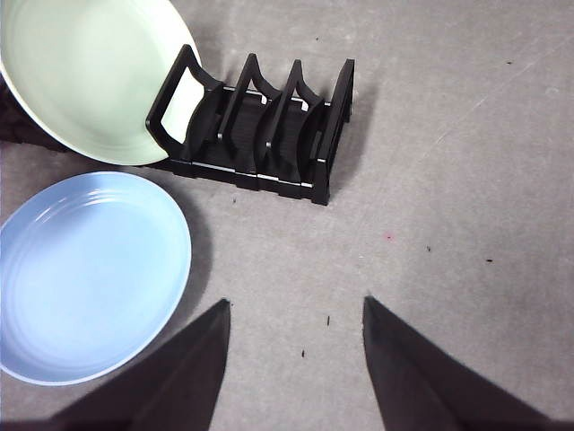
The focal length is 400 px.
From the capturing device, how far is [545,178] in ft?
1.31

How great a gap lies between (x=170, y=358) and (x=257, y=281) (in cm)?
29.2

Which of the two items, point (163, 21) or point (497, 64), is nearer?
point (163, 21)

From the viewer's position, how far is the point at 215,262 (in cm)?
38.8

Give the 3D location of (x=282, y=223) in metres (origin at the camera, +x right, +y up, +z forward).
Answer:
(-0.011, -0.009, 0.400)

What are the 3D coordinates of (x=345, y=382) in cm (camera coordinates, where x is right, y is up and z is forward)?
(4.2, -13.8, 33.4)

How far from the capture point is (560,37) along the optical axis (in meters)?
0.48

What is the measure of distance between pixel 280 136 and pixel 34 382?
0.28m

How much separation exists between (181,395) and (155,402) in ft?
0.04

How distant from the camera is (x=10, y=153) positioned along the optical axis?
1.516ft

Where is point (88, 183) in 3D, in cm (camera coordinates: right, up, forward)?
(-20.7, 3.1, 41.0)

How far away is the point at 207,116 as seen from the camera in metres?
0.43

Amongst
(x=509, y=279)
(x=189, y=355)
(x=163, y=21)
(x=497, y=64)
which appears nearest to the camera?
(x=189, y=355)

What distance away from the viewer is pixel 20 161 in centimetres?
45.6

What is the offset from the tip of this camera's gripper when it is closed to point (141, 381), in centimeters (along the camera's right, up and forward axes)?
(-3.0, -0.2, -4.5)

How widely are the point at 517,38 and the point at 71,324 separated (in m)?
0.57

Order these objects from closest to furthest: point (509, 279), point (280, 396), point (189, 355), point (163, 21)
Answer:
1. point (189, 355)
2. point (280, 396)
3. point (509, 279)
4. point (163, 21)

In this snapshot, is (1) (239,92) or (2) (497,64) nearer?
(1) (239,92)

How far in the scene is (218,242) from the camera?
396 mm

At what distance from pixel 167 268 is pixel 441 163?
29.1cm

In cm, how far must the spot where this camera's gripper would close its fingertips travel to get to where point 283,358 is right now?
24.1

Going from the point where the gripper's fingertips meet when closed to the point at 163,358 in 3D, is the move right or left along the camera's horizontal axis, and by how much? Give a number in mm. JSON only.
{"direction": "left", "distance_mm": 29}

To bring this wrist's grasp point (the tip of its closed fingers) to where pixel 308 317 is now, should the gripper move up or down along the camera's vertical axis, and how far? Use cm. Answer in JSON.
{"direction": "down", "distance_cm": 6.2}

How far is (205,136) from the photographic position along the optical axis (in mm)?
428

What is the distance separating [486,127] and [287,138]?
8.31 inches

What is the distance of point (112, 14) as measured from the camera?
408 millimetres

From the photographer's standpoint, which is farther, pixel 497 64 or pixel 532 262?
pixel 497 64
